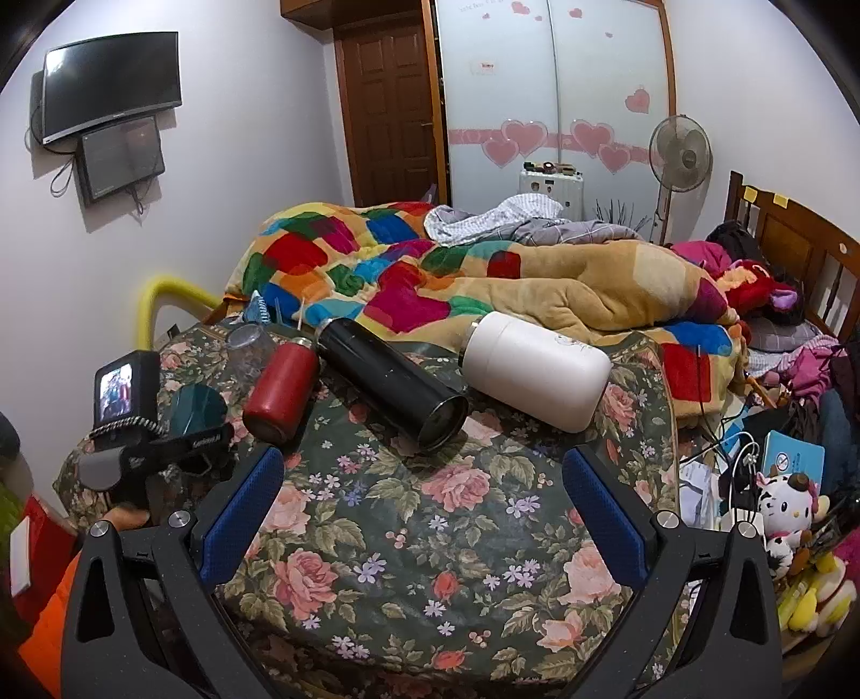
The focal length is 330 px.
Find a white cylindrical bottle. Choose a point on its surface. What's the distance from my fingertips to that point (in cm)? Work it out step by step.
Where the fingertips would meet: at (422, 447), depth ≈ 12.9 cm
White cylindrical bottle: at (553, 377), depth ≈ 27.0 cm
Ahead = object depth - fingertip depth = 27.0 - 12.9 = 14.1 cm
Right of the fingertips ≈ 11.4 cm
Down from the fingertips ≈ -1.8 cm
Distance = √(ahead² + right² + down²) = √(14.1² + 11.4² + (-1.8)²) = 18.2 cm
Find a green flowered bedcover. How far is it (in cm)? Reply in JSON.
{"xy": [392, 571], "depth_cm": 22.2}
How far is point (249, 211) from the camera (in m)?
1.636
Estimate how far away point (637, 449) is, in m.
0.315
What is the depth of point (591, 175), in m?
1.656
